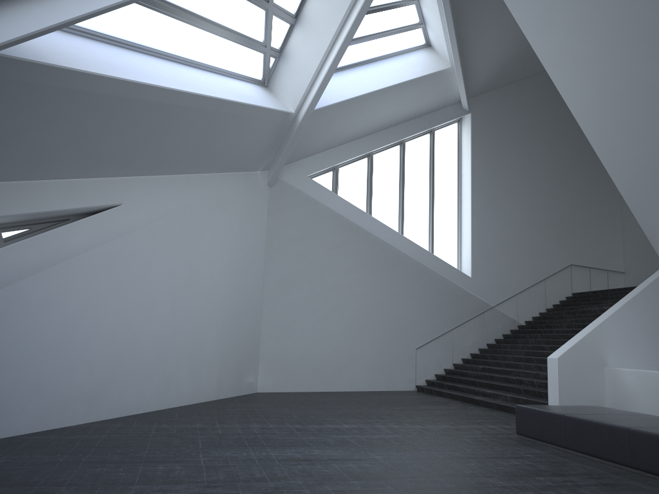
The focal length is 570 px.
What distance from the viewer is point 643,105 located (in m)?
11.0

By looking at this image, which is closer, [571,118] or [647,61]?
[647,61]

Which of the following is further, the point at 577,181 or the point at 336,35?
the point at 577,181

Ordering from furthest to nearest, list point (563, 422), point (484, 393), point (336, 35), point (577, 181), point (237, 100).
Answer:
point (577, 181) → point (484, 393) → point (336, 35) → point (237, 100) → point (563, 422)

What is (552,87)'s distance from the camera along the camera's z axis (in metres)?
22.7

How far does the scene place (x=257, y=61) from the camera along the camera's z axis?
13212 mm

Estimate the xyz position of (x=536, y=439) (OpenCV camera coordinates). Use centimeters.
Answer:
(297, 277, 820)

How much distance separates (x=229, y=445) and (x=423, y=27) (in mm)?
13505

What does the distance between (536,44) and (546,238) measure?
35.9 feet

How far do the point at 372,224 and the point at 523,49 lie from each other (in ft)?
27.6

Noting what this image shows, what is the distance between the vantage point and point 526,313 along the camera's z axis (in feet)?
67.0

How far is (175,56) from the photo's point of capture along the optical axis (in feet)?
34.8

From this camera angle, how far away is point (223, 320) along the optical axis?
1327cm

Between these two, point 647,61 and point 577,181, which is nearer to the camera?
point 647,61

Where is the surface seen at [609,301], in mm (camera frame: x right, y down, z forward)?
(9000, 1750, 18370)

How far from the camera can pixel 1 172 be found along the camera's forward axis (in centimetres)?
775

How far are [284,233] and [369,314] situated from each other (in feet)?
11.7

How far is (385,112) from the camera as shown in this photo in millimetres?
17291

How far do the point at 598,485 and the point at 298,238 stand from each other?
11.0m

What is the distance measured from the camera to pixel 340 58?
12.9 meters

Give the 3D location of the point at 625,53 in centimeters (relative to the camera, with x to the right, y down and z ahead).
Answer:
(537, -351, 1034)

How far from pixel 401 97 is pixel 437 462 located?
12400 millimetres

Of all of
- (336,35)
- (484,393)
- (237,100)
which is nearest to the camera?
(237,100)
